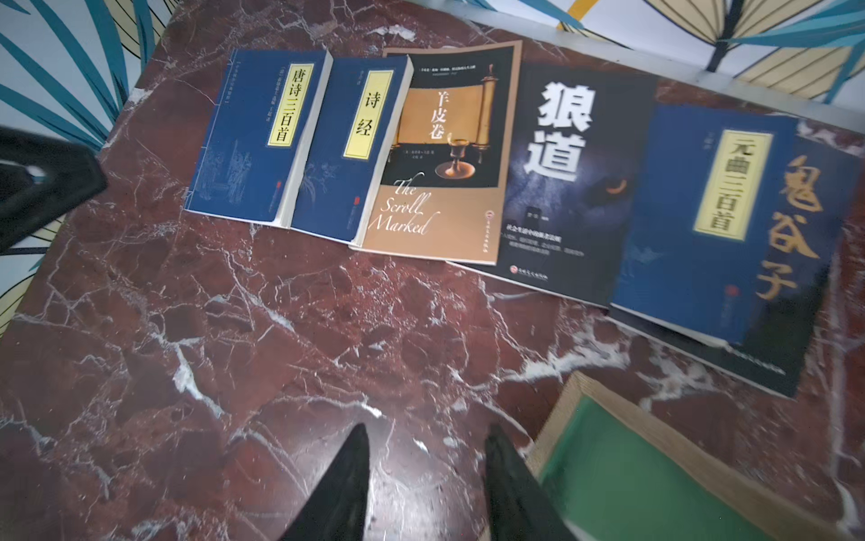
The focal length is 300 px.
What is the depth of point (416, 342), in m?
0.295
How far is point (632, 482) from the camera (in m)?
0.176
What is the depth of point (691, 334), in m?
0.245
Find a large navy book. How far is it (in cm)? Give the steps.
Position in the image: (584, 113)
Edges: (534, 288), (590, 71)
Size in pixels = sqrt((590 - 534)^2 + (288 - 71)^2) = 224 px
Physical size ≈ 20.9 cm
Distance = focal length * physical size / size in pixels = 300 * 20.9 / 224 = 28.0 cm
